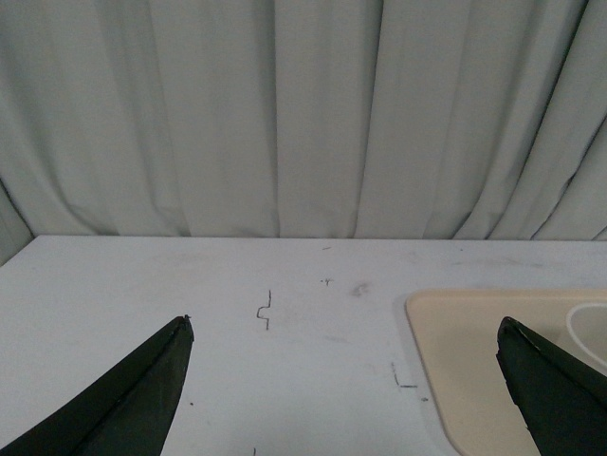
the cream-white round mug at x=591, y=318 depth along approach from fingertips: 20.2 cm
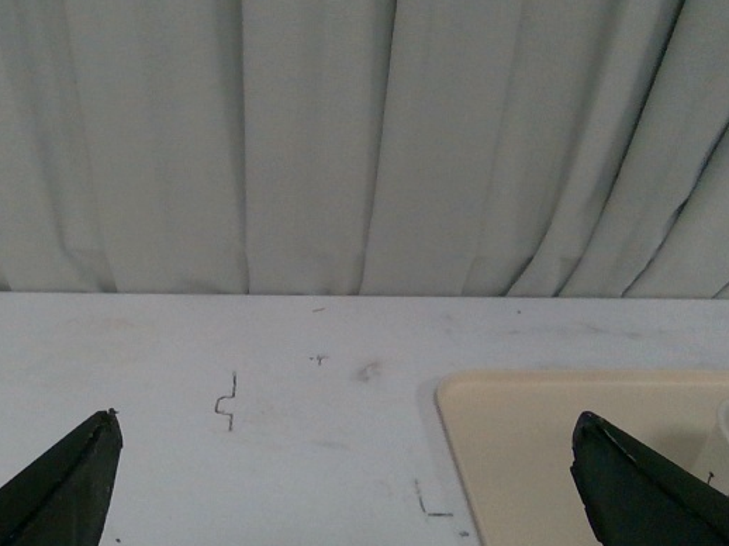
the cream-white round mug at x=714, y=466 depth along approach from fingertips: 15.9 cm
